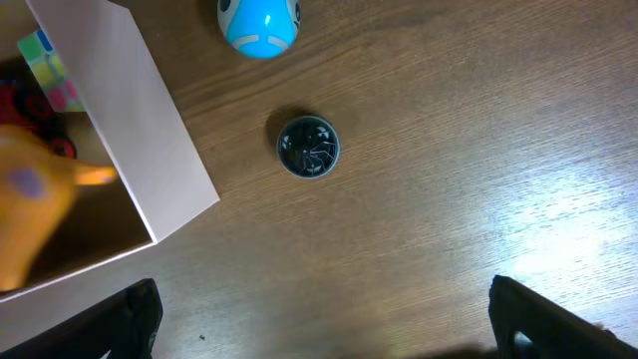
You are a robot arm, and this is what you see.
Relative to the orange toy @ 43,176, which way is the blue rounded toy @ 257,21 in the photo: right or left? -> Right.
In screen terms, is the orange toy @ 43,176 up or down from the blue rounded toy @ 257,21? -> Down.
